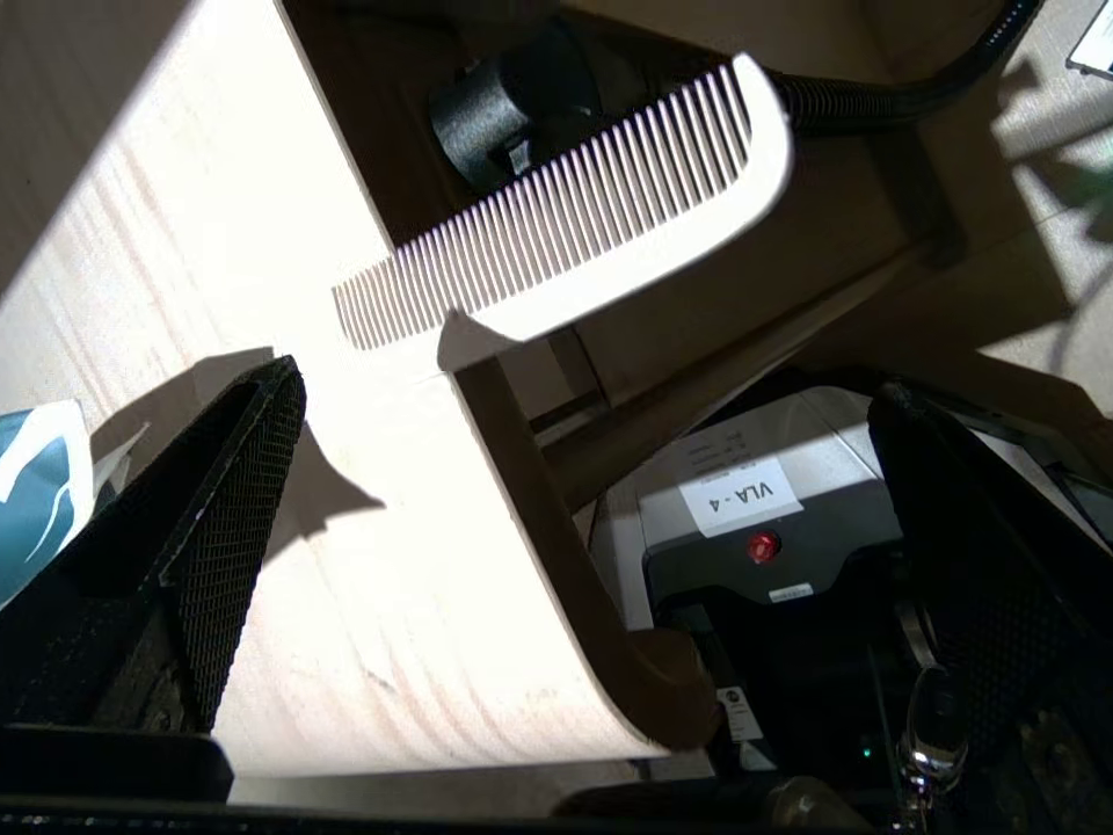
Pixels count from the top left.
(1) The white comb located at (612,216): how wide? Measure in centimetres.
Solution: 2.8 cm, roughly.
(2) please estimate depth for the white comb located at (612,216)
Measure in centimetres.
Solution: About 12.7 cm from the camera.
